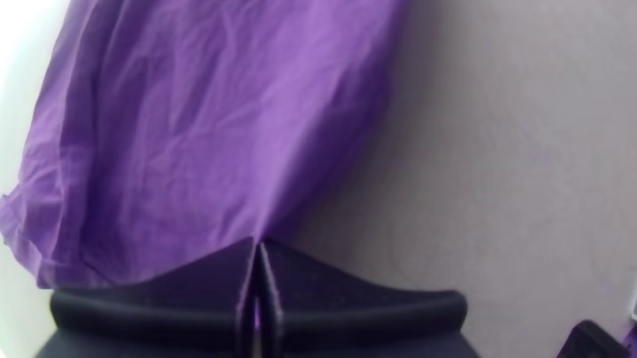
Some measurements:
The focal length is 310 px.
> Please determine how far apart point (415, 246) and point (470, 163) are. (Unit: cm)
4.1 centimetres
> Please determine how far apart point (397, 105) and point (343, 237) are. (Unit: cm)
6.0 centimetres
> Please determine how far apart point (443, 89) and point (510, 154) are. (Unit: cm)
4.1 centimetres
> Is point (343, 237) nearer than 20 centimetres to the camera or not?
Yes
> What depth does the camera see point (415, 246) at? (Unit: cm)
12.0 centimetres
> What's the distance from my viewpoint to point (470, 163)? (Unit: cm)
11.8 centimetres
